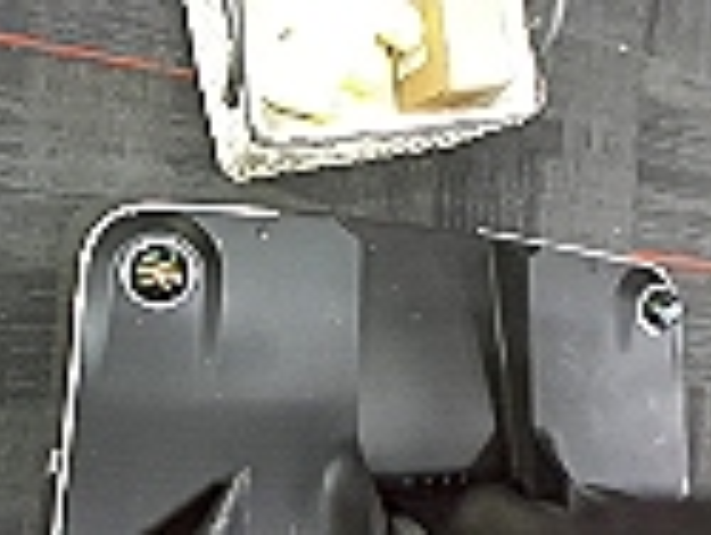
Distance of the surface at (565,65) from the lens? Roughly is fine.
The depth is 95 centimetres.
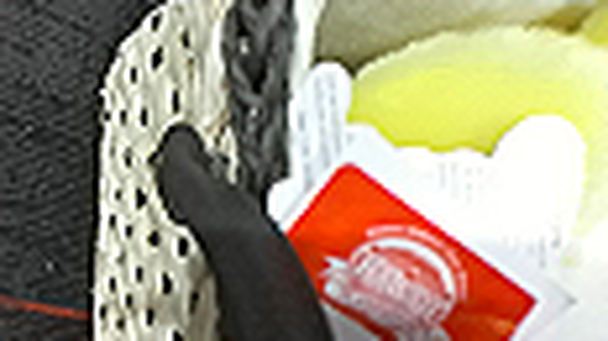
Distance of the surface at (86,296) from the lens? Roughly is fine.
The depth is 24 centimetres.
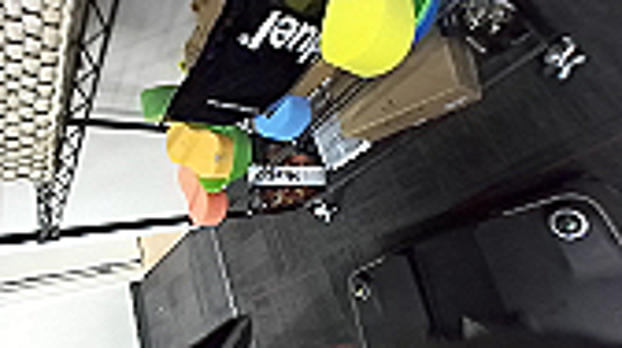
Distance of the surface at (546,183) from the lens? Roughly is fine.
The depth is 86 centimetres.
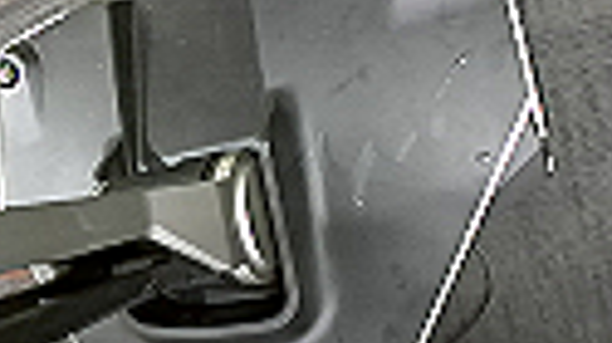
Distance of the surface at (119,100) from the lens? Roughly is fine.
The depth is 51 centimetres.
